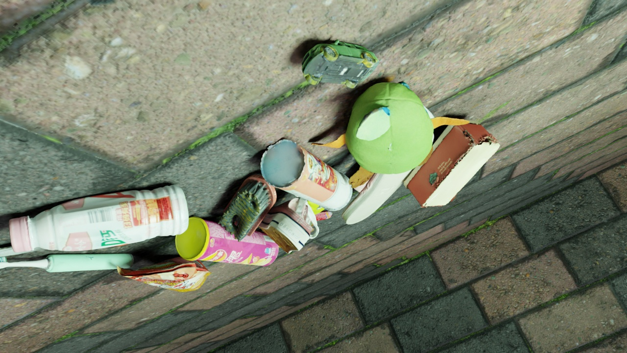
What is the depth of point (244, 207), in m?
0.692
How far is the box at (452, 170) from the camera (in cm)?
81.7
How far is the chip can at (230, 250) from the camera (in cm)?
81.7
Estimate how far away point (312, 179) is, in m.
0.671
